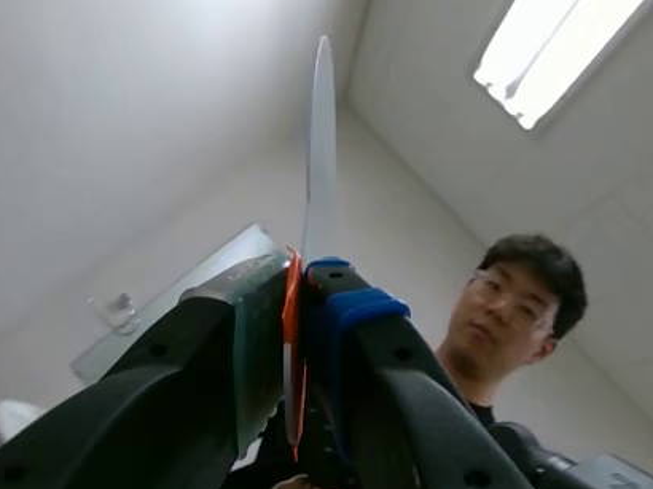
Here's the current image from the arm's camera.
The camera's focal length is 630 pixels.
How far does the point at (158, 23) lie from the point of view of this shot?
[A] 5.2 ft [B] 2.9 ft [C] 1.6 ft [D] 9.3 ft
A
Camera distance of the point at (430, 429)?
0.2 ft
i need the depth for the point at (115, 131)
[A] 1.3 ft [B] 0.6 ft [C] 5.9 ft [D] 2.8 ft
C
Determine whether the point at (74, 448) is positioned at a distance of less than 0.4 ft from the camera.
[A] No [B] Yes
B
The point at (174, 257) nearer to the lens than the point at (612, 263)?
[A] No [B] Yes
A
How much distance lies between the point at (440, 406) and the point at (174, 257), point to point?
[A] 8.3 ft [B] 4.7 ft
A
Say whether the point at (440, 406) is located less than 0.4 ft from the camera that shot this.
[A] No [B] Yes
B
